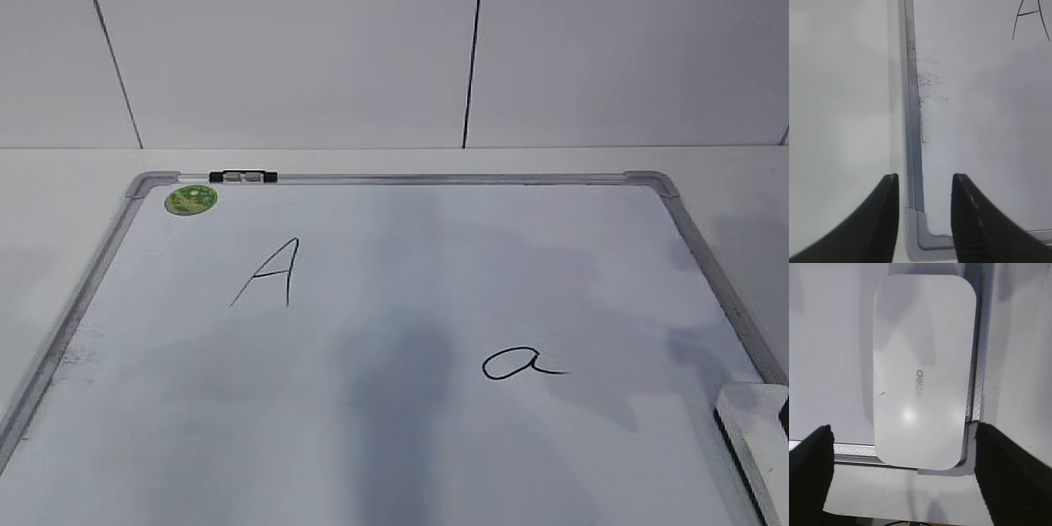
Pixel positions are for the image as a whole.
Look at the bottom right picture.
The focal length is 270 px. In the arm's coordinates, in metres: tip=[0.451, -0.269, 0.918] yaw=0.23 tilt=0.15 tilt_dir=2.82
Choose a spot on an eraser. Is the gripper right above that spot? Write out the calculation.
Eraser: at (922, 370)
Where the gripper would land: (912, 393)
Error right in the image ~ 0.006 m
Error up in the image ~ 0.016 m
Image right, in the arm's axes = (cos(yaw), sin(yaw)) = (cos(0.23), sin(0.23)) = (0.974, 0.228)
Image up, in the arm's axes = (-sin(yaw), cos(yaw)) = (-0.228, 0.974)
Move = error right * image right + error up * image up = 0.006 * (0.974, 0.228) + 0.016 * (-0.228, 0.974) = (0.002, 0.017) m
New position = tip + move = (0.451, -0.269) + (0.002, 0.017) = (0.453, -0.252) m
Distance to move = sqrt(0.002**2 + 0.017**2) = 0.017 m
Lined up (within 0.02 m)? 0.017 < 0.02, so yes
